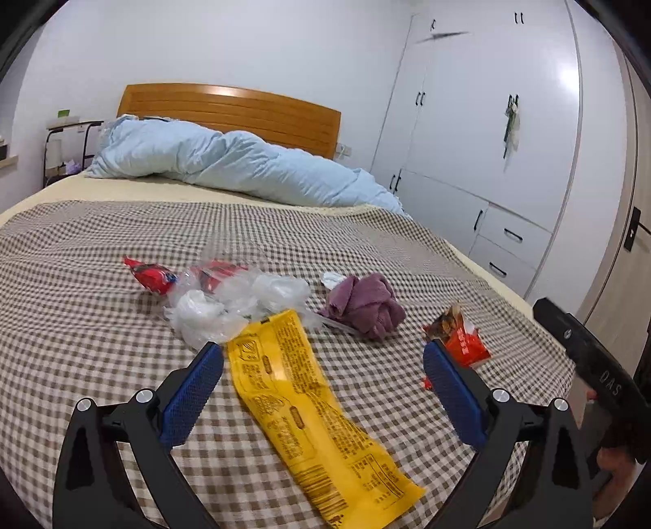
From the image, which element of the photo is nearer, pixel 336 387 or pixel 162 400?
pixel 162 400

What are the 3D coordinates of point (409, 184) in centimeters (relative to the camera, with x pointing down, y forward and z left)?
(-66.9, 170.9, -65.0)

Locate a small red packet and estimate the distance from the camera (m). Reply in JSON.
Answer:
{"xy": [153, 276], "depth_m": 0.233}

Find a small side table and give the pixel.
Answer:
(65, 138)

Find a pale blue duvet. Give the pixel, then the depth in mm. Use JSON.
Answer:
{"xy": [227, 163], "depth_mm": 758}

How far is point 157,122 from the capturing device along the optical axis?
825 mm

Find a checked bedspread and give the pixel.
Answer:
(73,325)

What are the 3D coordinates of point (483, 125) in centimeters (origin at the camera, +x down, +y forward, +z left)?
(-87.4, 105.3, -95.4)

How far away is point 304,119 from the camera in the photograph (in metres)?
1.651

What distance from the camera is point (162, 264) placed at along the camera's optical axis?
0.328 meters

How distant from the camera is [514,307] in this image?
1.738 ft

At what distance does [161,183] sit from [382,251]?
0.858 metres

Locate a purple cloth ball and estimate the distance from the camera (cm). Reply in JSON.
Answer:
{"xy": [365, 305], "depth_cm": 29.7}

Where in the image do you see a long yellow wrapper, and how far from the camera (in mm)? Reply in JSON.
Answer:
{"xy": [309, 410], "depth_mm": 164}

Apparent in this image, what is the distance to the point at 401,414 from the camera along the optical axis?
207mm

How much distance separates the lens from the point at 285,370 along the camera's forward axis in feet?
0.688

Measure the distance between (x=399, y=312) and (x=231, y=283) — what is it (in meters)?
0.212

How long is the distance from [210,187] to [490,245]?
1372 mm

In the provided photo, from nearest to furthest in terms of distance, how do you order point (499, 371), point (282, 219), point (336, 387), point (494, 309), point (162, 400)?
1. point (162, 400)
2. point (336, 387)
3. point (499, 371)
4. point (494, 309)
5. point (282, 219)

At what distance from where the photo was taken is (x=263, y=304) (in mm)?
275

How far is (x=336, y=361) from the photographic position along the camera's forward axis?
258mm

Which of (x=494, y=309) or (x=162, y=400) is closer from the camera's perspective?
(x=162, y=400)

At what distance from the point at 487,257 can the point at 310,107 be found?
1617 mm
